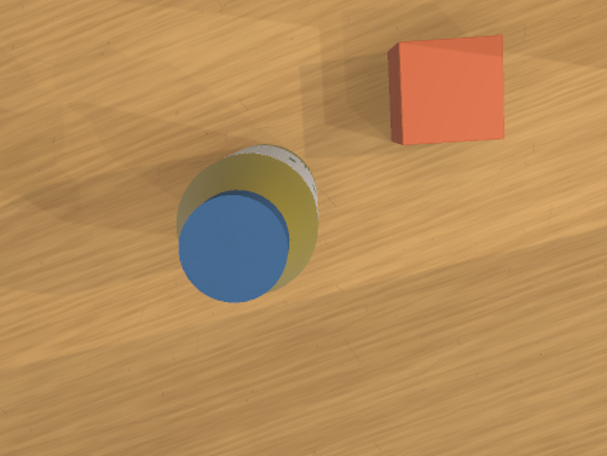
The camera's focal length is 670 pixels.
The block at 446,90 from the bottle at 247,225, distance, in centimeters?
11.7 cm
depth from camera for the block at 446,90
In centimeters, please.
25.8 cm
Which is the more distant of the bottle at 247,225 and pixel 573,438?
pixel 573,438
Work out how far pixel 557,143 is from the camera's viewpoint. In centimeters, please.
30.0 cm
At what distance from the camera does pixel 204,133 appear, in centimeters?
30.2 cm
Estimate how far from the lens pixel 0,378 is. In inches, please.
12.7 in
